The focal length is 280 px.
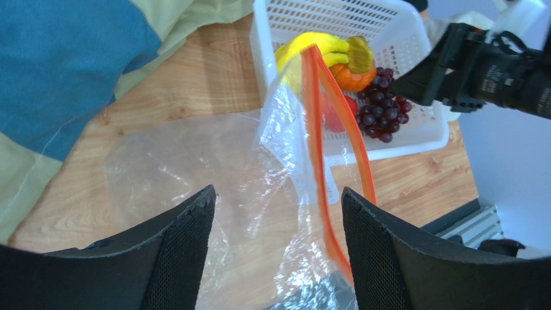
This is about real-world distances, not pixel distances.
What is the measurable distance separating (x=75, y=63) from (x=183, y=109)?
146 millimetres

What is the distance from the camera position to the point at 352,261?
0.125 m

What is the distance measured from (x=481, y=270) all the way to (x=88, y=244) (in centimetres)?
34.5

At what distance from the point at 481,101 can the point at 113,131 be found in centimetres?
46.1

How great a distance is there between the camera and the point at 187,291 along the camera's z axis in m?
0.105

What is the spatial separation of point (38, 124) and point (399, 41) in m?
0.565

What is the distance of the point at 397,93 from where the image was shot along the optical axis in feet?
1.349

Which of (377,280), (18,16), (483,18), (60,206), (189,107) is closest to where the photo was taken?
(377,280)

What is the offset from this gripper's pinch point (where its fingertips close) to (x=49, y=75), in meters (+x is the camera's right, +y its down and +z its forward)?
(-0.178, -0.083, 0.065)

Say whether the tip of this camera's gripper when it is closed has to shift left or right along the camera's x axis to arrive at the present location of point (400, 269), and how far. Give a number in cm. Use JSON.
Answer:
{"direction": "right", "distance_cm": 3.4}

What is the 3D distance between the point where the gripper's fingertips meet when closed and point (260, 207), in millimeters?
253

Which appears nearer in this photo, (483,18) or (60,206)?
(60,206)

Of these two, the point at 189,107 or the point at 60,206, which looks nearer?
the point at 60,206

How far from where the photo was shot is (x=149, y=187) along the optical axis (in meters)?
0.328

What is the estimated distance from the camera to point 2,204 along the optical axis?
0.764 feet

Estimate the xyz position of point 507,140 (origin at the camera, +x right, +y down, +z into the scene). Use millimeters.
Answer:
(548, -41, 664)

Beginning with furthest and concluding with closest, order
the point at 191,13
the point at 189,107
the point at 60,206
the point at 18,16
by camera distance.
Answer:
1. the point at 189,107
2. the point at 191,13
3. the point at 60,206
4. the point at 18,16

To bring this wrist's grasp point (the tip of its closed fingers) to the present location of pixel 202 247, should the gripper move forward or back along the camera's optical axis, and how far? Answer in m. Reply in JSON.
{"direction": "back", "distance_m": 0.025}

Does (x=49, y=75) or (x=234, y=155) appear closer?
(x=49, y=75)

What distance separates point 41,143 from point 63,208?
0.073 m

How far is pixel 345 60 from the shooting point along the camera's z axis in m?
0.430

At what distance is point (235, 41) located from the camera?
422 millimetres

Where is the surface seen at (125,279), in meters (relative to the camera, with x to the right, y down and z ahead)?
(-0.035, 0.028, 0.063)

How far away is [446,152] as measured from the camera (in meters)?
0.666

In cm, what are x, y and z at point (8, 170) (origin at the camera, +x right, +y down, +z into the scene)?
(-22.2, 1.0, 22.7)

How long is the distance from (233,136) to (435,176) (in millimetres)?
483

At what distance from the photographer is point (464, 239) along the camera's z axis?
2.087 ft
